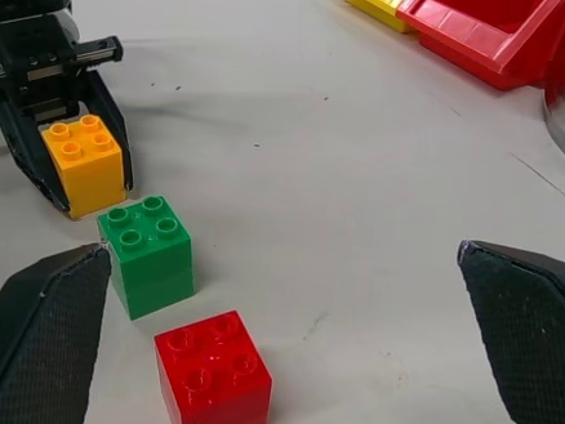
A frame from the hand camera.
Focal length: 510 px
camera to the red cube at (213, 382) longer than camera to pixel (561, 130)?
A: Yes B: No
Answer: B
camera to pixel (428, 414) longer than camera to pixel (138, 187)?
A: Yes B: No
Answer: B
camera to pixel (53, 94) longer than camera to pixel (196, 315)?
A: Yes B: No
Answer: A
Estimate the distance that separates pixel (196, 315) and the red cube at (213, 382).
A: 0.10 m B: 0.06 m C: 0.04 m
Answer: B
